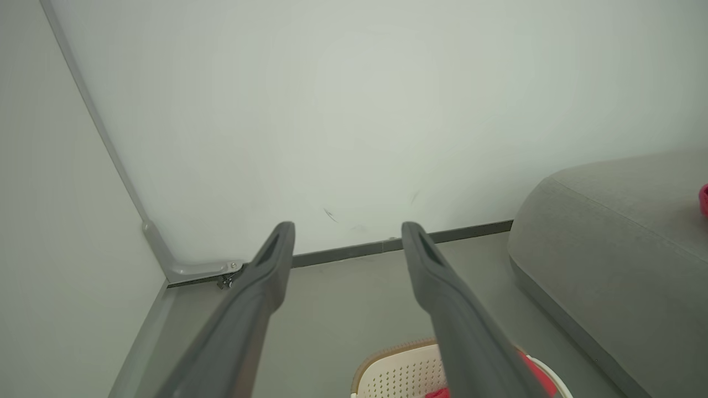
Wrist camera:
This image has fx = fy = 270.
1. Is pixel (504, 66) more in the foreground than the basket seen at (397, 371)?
no
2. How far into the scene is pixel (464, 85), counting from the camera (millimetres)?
About 706 millimetres.
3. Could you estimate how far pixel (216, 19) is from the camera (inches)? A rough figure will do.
About 22 inches from the camera.
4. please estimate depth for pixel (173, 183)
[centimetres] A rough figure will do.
71 centimetres or so.
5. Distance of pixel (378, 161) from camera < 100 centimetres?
yes
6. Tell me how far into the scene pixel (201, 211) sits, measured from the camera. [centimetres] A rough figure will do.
The camera is 75 centimetres from pixel (201, 211).
